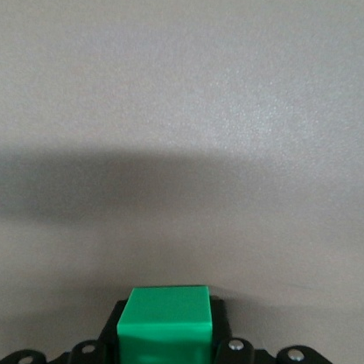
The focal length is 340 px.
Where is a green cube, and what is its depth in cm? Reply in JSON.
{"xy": [166, 337], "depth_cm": 12.1}
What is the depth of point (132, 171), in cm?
14.3
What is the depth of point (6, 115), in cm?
13.9
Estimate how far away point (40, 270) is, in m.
0.148
